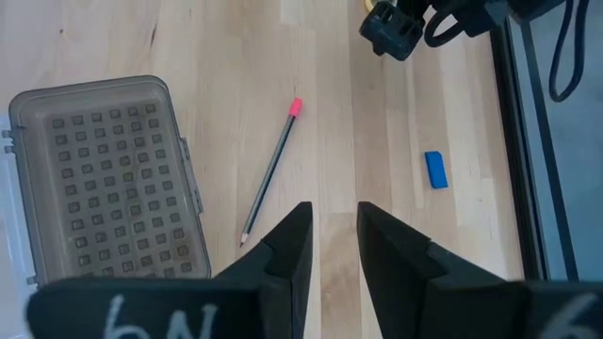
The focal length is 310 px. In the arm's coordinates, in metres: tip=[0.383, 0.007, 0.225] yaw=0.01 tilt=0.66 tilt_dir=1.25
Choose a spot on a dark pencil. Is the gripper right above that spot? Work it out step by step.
Dark pencil: at (296, 106)
Spot straight below the gripper: (255, 239)
Gap right in the picture ~ 0.041 m
Gap up in the picture ~ 0.155 m
Picture right, in the arm's axes = (cos(yaw), sin(yaw)) = (cos(0.01), sin(0.01)) = (1.000, 0.010)
Picture up, in the arm's axes = (-sin(yaw), cos(yaw)) = (-0.010, 1.000)
Move = gap right * picture right + gap up * picture up = 0.041 * (1.000, 0.010) + 0.155 * (-0.010, 1.000) = (0.039, 0.155) m
New position = tip + move = (0.383, 0.007) + (0.039, 0.155) = (0.422, 0.162) m
Length of the move = sqrt(0.039**2 + 0.155**2) = 0.160 m
Lined up (within 0.02 m)? 0.160 >= 0.02, so no
